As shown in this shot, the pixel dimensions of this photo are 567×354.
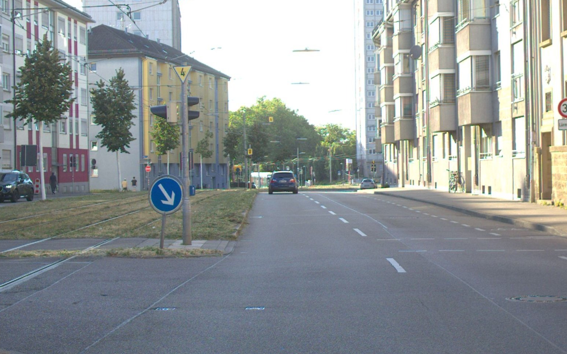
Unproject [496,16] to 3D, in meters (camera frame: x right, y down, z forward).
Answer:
(8.57, -6.43, 50.18)

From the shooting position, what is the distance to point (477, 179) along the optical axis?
5767cm

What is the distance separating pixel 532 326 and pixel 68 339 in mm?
4247

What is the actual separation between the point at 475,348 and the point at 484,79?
4089 cm

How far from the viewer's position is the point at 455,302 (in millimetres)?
13648

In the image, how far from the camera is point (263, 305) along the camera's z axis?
43.6ft

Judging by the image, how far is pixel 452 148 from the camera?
66.0 metres

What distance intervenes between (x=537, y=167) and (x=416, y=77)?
36056 millimetres

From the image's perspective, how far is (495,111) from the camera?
50.1 m

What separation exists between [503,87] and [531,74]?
5.69 m

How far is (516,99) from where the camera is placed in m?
47.1

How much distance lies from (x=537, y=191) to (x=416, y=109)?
35.9 m

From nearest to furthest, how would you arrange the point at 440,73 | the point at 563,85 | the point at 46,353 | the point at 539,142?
the point at 46,353
the point at 563,85
the point at 539,142
the point at 440,73

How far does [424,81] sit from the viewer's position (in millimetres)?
78182

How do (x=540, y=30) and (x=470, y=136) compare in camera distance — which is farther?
(x=470, y=136)

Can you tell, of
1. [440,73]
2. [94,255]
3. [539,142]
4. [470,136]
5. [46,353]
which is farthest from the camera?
[440,73]

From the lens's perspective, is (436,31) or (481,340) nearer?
(481,340)

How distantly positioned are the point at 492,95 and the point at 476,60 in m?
2.09

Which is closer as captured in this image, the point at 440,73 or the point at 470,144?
the point at 470,144

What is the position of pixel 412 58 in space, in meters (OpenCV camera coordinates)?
(8.14, -7.40, 78.82)

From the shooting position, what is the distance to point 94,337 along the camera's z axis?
1082 cm

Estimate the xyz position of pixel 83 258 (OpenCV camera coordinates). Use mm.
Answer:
(-3186, 1294, 19929)

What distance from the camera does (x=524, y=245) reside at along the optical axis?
24411 mm
